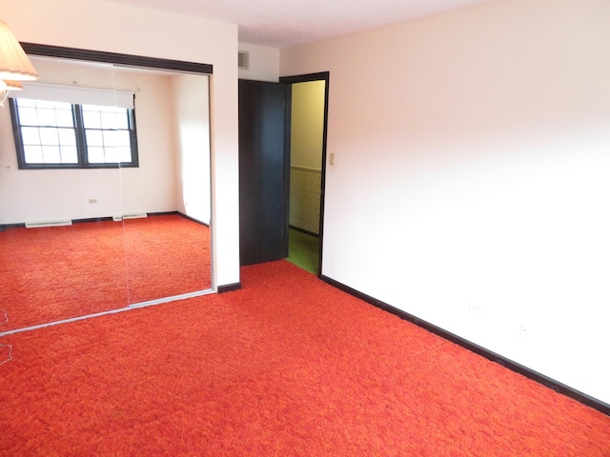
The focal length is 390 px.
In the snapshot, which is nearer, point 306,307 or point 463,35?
point 463,35

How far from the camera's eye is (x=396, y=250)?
11.4 feet

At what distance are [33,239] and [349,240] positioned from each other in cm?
278

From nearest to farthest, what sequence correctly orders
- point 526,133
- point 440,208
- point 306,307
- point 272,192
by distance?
1. point 526,133
2. point 440,208
3. point 306,307
4. point 272,192

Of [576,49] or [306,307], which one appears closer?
[576,49]

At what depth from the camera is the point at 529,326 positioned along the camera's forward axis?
2594mm

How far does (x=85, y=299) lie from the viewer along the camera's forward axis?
3488mm

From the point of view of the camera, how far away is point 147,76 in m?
3.28

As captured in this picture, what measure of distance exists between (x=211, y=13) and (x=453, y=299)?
2979 mm

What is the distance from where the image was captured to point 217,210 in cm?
377

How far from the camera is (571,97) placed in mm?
2258

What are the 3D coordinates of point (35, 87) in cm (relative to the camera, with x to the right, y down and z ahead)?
(-204, -107, 296)

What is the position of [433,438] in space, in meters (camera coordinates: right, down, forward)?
(0.68, 1.11, 2.07)

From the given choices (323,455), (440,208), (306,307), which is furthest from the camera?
(306,307)

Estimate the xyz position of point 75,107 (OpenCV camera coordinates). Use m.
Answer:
(-1.85, -0.98, 3.16)

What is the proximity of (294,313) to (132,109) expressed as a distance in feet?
7.33

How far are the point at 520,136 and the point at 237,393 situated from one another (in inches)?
94.8

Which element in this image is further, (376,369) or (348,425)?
(376,369)

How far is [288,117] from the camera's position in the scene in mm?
4621

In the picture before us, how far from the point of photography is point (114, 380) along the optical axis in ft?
8.18

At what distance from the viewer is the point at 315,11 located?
296 centimetres

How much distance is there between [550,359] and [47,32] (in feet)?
13.3

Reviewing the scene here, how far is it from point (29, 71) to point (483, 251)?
286 cm
